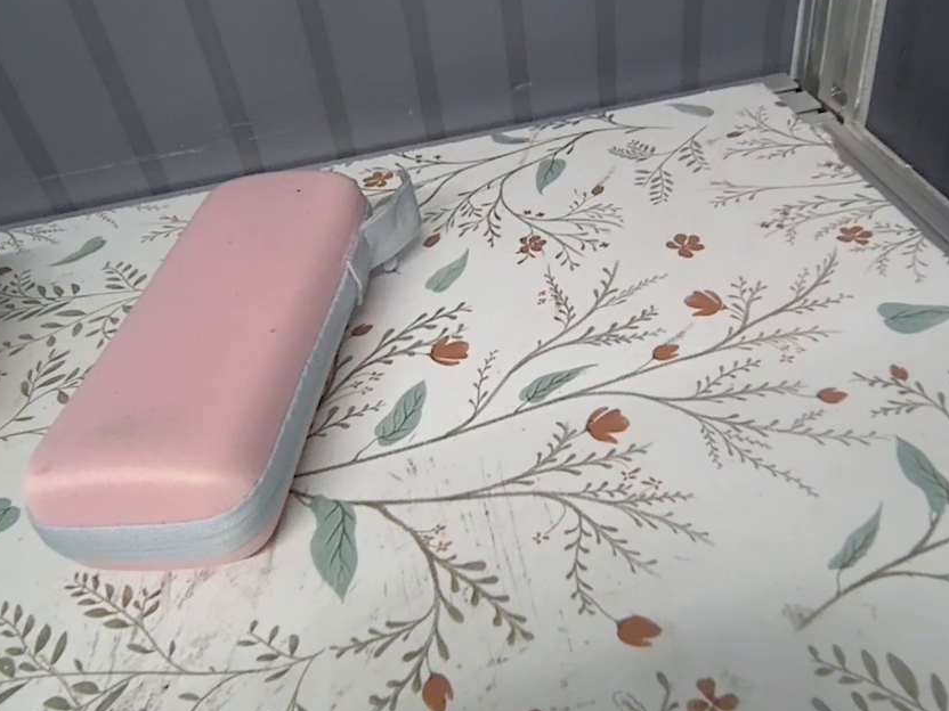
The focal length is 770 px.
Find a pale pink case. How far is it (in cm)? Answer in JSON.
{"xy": [164, 463], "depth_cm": 22.4}
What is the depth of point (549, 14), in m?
0.447
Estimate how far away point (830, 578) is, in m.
0.229
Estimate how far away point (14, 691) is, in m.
0.219
